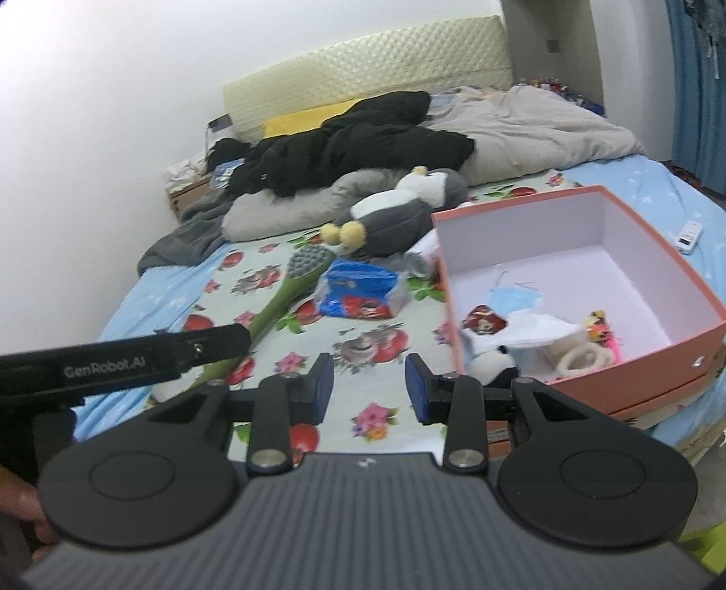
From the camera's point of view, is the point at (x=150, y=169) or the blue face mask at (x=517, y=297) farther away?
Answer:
The point at (x=150, y=169)
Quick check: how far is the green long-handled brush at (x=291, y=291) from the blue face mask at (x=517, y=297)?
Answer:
40.5 cm
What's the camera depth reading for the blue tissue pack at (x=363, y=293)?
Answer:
57.5 cm
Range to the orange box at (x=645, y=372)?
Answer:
22.0 cm
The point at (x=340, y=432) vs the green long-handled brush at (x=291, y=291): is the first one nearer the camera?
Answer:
Yes
